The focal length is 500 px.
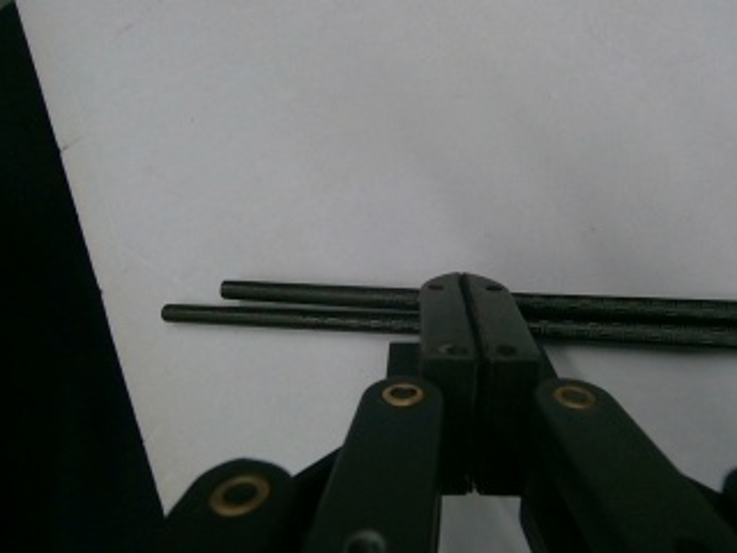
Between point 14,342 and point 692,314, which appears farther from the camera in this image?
point 14,342

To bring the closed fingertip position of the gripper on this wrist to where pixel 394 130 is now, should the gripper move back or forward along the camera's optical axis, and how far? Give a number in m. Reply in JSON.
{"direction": "forward", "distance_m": 0.022}

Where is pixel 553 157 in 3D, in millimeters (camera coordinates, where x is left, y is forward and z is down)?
(-46, 120, -29)

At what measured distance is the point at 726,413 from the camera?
0.304 ft

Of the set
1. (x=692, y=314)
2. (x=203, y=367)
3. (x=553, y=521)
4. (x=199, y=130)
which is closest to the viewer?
(x=553, y=521)

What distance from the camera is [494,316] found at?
0.263ft

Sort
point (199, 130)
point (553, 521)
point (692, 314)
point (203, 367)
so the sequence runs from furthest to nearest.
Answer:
point (199, 130), point (203, 367), point (692, 314), point (553, 521)

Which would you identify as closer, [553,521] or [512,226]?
[553,521]

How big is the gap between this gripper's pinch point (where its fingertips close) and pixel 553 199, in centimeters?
3.7

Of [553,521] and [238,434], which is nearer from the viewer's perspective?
[553,521]

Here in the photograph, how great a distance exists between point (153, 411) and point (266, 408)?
0.089 feet

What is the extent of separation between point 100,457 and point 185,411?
1.30 inches

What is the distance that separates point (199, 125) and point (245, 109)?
0.014 metres

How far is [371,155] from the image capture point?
0.433 feet

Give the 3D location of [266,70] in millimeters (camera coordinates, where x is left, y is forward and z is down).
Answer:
(30, 151, -61)

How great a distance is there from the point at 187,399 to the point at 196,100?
88mm

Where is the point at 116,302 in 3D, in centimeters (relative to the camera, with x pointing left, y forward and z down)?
(6.3, 13.1, 0.7)

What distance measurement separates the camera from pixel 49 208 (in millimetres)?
168

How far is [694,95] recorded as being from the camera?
0.119 m

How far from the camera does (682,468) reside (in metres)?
0.091

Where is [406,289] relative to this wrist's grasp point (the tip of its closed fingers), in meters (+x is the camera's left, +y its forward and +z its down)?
(0.009, 0.003, -0.004)

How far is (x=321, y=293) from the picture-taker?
119 millimetres

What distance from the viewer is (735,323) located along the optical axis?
0.317ft

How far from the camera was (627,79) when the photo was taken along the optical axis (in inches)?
4.89

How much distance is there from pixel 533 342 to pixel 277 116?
0.337 feet

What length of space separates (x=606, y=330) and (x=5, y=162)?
20.7 cm

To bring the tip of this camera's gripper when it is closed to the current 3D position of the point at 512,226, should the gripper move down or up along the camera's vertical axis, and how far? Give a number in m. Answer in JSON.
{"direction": "up", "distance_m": 0.018}
